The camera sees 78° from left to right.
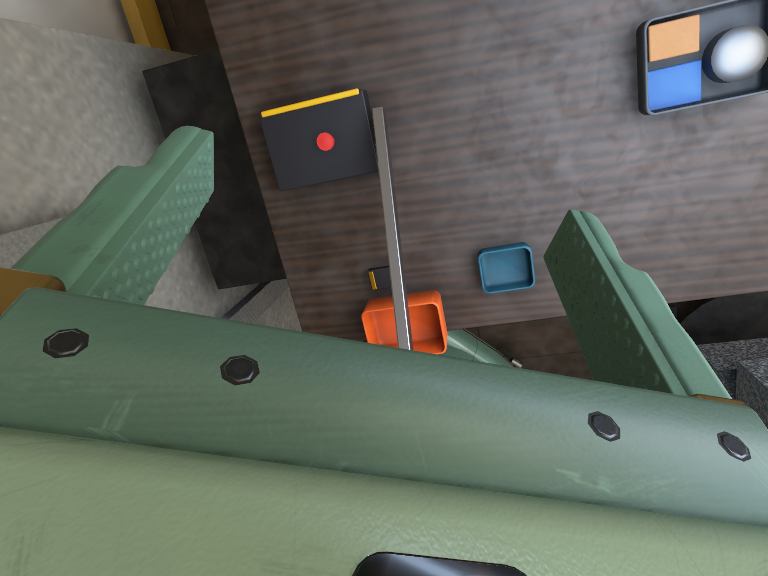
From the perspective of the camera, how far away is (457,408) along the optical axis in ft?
0.206

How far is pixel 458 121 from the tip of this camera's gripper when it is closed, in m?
0.490

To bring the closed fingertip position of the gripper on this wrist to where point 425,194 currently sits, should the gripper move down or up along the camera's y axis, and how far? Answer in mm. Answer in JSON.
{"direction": "up", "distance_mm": 98}

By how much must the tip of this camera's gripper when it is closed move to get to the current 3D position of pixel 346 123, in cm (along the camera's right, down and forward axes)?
(-5.0, -17.7, 43.8)

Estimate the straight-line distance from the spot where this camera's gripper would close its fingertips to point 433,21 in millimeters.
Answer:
505

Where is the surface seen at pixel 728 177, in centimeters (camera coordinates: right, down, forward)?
(41.9, -13.4, 57.2)

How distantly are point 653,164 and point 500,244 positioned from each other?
20.6 centimetres

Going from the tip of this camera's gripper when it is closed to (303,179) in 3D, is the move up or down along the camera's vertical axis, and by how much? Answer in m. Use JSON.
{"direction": "up", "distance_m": 0.115}

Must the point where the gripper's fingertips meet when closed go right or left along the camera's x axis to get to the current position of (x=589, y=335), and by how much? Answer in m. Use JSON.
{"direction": "right", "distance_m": 0.052}

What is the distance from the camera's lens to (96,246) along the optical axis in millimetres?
88

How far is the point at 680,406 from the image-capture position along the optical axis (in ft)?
0.239

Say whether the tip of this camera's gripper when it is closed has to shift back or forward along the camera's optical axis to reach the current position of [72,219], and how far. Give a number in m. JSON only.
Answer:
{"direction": "back", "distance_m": 0.057}

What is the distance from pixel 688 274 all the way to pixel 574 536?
685mm

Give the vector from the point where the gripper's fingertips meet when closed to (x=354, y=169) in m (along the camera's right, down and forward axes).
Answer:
(-0.041, -0.125, 0.457)

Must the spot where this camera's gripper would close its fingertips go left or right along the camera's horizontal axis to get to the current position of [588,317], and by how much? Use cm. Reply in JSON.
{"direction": "right", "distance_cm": 5.3}

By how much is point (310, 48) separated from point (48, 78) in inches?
16.82

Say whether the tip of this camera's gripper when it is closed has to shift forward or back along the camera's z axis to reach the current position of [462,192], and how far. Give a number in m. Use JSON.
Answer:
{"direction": "forward", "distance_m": 0.476}

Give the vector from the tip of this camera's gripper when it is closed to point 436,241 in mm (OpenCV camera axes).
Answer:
(70, -36, 505)

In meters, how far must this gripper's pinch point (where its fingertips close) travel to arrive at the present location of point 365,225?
0.517

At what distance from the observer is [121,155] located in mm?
832
